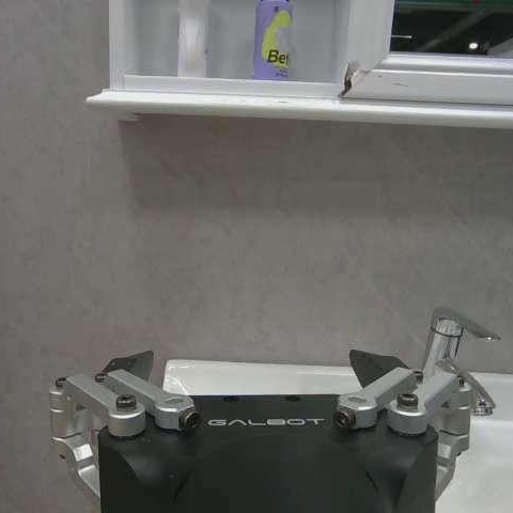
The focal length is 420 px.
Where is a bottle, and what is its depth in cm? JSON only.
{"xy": [269, 42], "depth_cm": 49.0}
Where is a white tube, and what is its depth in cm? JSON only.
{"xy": [189, 59], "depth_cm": 50.8}
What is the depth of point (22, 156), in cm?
61.1
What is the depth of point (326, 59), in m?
0.575
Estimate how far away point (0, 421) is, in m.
0.707
